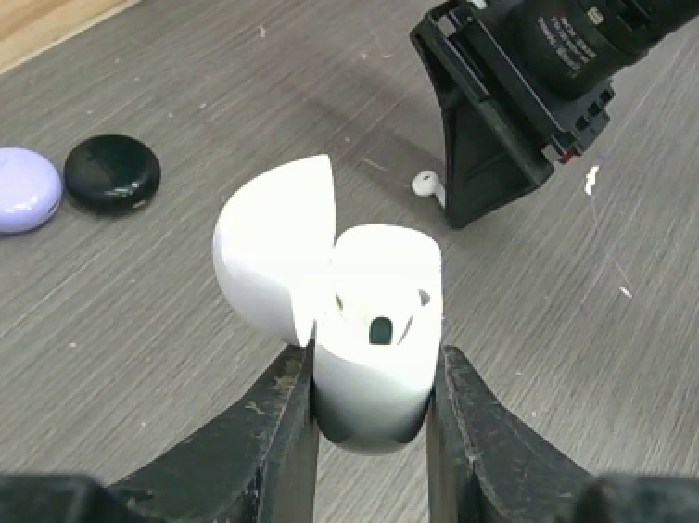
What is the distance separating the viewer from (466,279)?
409 millimetres

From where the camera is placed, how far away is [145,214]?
39.4cm

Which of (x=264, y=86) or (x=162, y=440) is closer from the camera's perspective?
(x=162, y=440)

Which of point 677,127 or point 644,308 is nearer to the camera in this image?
point 644,308

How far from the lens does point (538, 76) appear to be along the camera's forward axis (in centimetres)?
34.2

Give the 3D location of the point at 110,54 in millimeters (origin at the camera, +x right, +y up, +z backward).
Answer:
(-150, 130, -463)

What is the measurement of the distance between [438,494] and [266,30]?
455 millimetres

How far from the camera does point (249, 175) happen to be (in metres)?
0.425

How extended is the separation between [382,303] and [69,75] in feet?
1.289

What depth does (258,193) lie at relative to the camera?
0.403ft

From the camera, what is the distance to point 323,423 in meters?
0.120

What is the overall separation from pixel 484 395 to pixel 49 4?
41.7 cm

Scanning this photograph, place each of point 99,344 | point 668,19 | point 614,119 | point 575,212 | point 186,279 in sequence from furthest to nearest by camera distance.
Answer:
point 614,119, point 575,212, point 186,279, point 99,344, point 668,19

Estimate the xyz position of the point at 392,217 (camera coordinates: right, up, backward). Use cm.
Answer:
(2.5, 2.5, -42.6)

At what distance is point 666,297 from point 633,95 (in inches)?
7.57

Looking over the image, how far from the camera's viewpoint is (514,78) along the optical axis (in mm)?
338

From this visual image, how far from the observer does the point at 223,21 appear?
50.4 cm

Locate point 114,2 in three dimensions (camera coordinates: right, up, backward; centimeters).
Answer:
(-15.3, 16.8, -48.0)

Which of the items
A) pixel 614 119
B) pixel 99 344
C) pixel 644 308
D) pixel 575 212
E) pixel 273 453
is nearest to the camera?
pixel 273 453

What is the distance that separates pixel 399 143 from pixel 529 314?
0.140m

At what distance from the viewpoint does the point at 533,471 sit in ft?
0.266

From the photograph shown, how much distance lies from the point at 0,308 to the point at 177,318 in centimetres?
8.1

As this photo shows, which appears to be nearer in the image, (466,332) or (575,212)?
(466,332)
